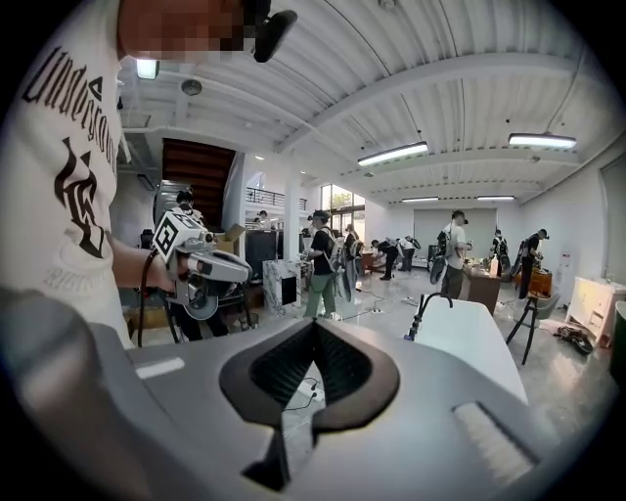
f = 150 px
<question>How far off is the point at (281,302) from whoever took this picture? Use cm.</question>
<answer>~215.7 centimetres</answer>
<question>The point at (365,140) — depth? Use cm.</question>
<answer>~217.4 centimetres</answer>
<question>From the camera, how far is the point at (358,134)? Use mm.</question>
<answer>~2040 millimetres</answer>
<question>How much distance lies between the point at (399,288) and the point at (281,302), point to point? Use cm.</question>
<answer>~290.3 centimetres</answer>
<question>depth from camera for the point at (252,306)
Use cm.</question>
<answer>~232.3 centimetres</answer>
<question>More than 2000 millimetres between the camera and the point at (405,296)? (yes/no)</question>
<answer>yes</answer>
